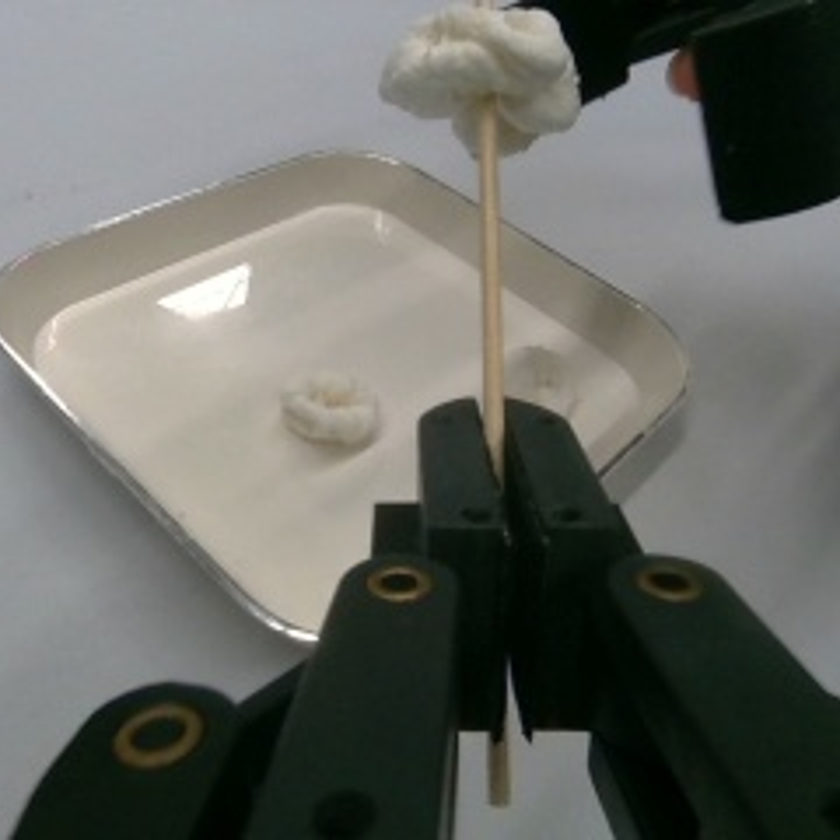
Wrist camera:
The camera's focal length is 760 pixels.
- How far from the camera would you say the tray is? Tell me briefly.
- 0.243 m, roughly.
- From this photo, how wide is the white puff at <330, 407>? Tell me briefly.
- Just about 0.023 m.
